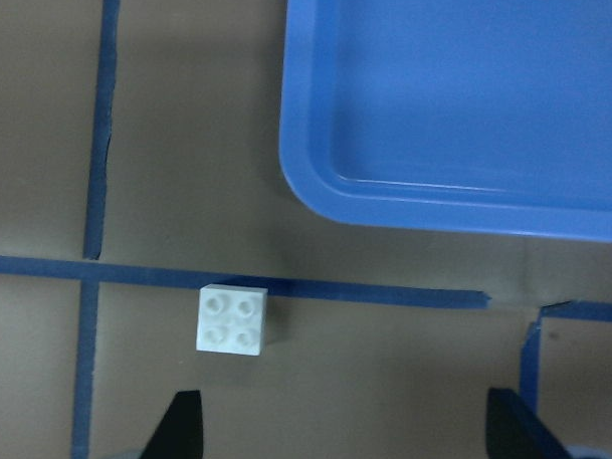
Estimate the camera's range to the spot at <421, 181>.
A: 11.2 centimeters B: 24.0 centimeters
B
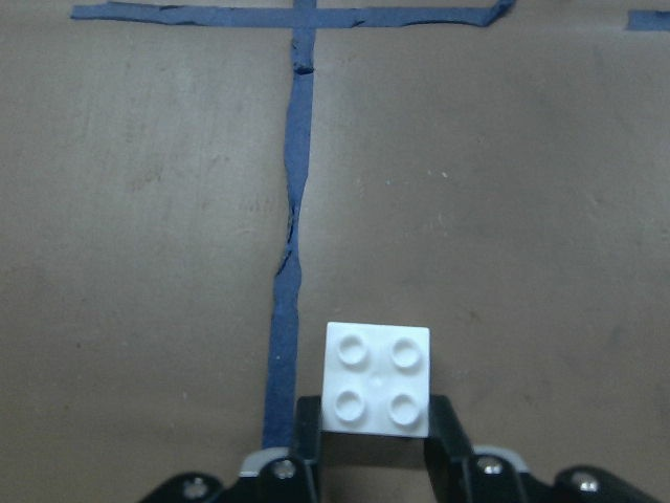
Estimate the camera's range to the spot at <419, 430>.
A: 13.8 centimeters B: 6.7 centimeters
A
